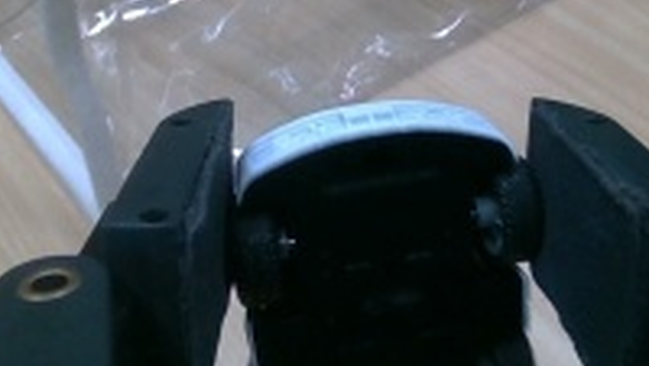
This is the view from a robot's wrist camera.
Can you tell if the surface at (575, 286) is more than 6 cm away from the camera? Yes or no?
yes

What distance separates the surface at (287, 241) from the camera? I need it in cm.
9.5

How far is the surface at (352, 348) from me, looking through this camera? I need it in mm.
99

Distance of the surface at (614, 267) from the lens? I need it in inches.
3.0

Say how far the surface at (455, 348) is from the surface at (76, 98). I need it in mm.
132

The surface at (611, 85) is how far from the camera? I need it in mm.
281

